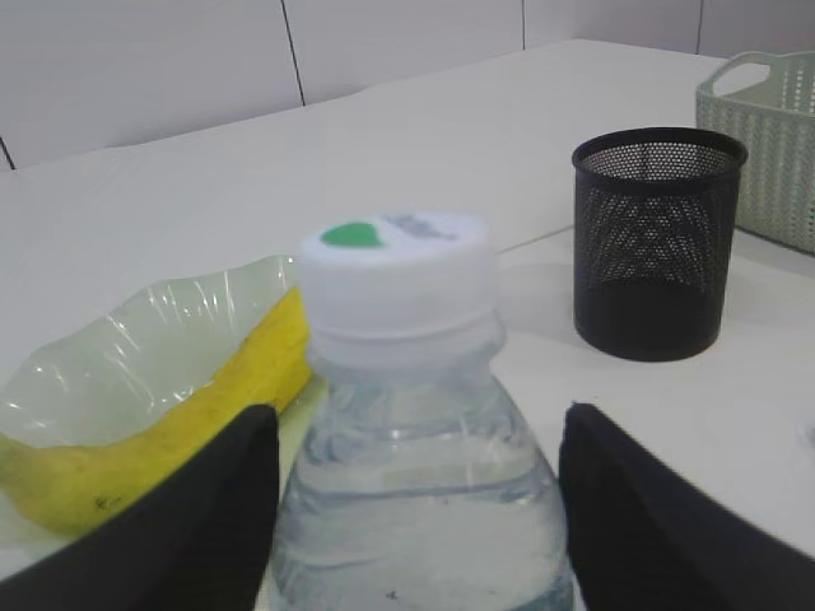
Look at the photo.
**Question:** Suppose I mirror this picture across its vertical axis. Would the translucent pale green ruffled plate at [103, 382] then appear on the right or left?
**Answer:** right

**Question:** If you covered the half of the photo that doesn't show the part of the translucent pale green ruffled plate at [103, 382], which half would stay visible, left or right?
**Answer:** left

